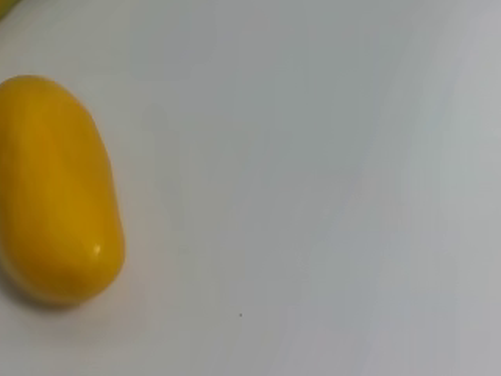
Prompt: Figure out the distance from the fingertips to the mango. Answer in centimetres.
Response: 27.9 cm.

